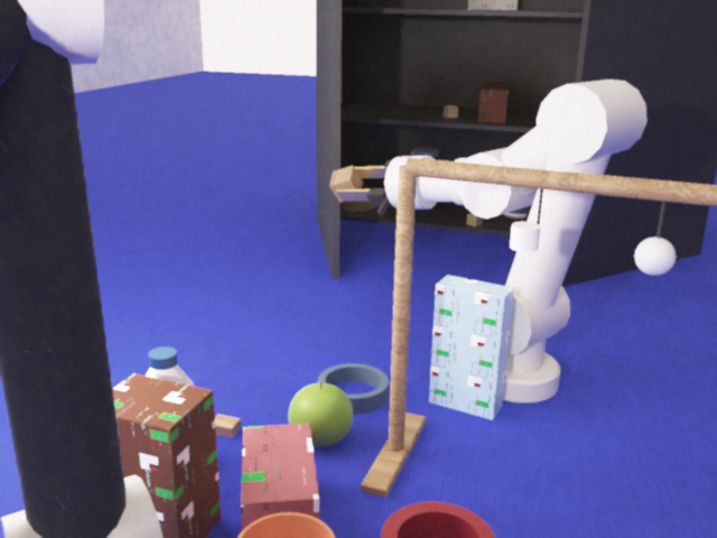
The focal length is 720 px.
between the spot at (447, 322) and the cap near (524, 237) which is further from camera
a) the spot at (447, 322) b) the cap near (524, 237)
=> a
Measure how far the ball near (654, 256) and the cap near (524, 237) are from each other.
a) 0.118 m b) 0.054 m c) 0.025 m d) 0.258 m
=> a
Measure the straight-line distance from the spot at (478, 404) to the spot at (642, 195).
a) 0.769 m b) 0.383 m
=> b
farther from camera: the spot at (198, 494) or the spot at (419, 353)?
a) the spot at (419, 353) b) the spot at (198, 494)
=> a
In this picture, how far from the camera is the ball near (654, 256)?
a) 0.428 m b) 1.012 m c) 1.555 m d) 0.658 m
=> d
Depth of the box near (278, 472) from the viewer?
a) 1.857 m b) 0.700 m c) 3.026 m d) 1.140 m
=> b
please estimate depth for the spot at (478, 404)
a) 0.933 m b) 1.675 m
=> a
